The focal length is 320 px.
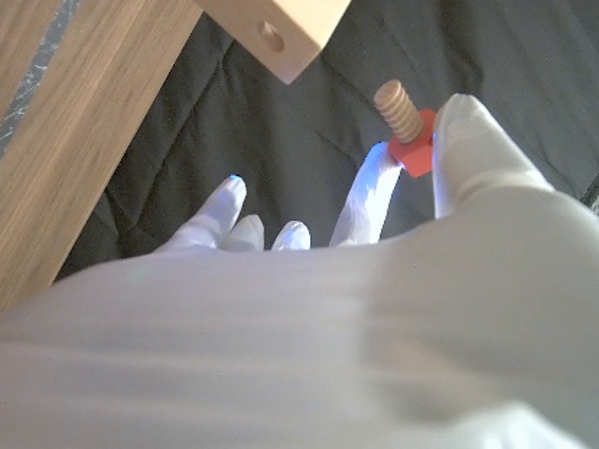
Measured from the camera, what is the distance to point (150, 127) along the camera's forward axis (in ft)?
1.61

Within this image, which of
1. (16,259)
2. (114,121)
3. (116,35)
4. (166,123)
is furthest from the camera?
(166,123)

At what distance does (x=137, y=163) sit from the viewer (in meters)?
0.49

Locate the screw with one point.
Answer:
[400, 119]

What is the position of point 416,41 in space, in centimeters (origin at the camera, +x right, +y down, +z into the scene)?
(20.1, -29.1, 56.1)

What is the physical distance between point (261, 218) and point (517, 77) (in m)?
0.54

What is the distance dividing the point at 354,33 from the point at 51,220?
1.653 ft

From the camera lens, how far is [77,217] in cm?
44.5

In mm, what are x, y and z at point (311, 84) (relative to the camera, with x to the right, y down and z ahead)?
(19, -213, 534)

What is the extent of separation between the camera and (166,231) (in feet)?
1.72

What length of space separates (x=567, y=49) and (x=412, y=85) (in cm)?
33.3

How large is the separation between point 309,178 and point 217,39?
0.793ft

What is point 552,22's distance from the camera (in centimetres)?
61.1

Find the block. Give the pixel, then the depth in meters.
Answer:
[282, 3], 0.092 meters

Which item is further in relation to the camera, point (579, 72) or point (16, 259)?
point (579, 72)

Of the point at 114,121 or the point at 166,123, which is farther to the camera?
the point at 166,123

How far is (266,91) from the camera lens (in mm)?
520

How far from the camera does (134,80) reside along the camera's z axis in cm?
39.0

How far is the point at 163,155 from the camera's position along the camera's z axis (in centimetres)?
50.1
